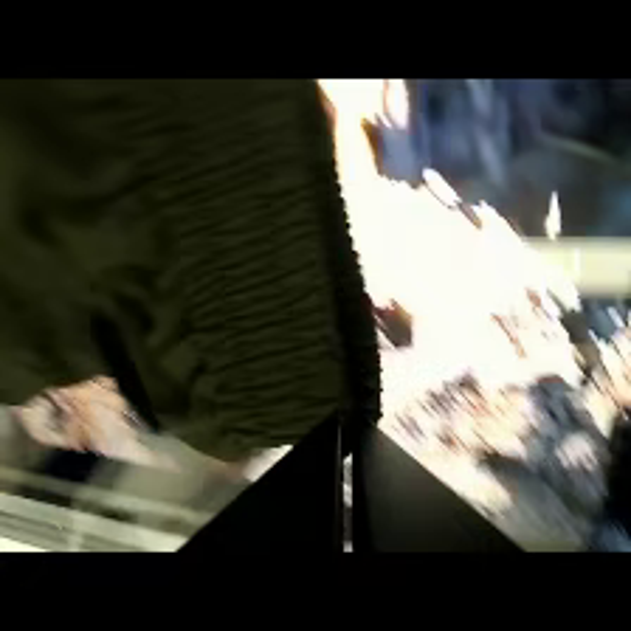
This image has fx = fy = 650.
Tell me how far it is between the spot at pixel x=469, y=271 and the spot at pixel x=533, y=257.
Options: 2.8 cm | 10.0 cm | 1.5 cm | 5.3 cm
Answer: 2.8 cm
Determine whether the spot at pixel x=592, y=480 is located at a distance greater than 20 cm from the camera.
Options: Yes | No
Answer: Yes
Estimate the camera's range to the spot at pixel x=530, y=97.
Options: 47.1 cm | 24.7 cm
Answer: 24.7 cm
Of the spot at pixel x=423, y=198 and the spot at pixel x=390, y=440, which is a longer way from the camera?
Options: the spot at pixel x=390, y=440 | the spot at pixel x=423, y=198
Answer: the spot at pixel x=423, y=198
